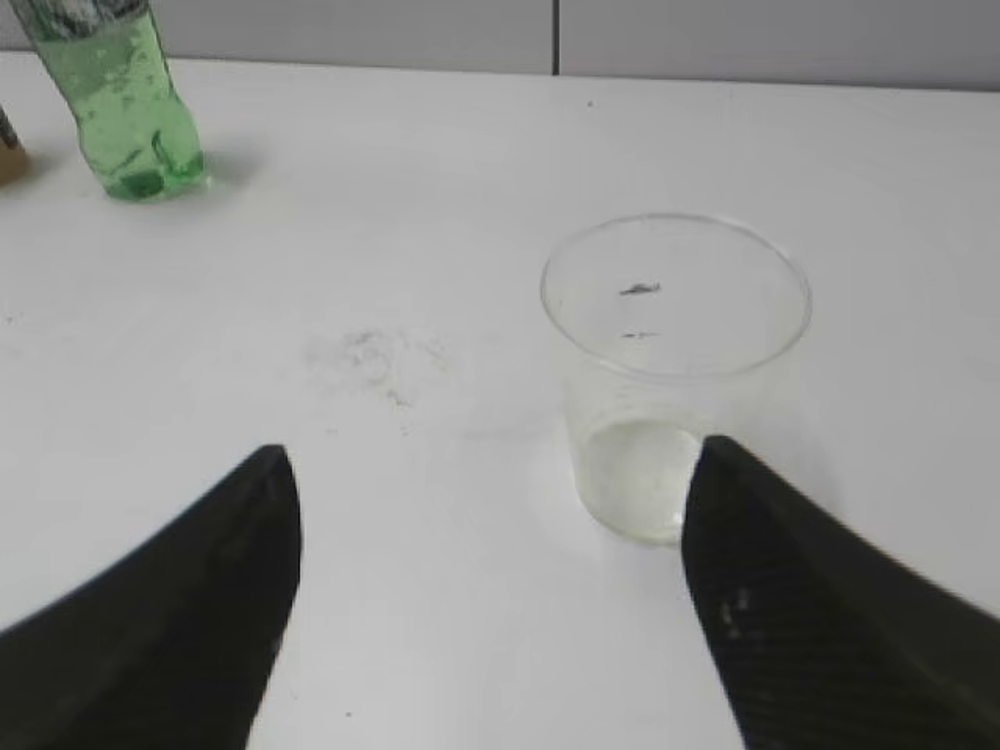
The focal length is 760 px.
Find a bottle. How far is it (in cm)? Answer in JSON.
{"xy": [99, 47], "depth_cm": 37.4}
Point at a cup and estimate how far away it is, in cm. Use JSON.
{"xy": [678, 311], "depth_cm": 27.0}
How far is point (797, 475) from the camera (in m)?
0.270
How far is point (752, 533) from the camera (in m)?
0.098
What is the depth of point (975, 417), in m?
0.283
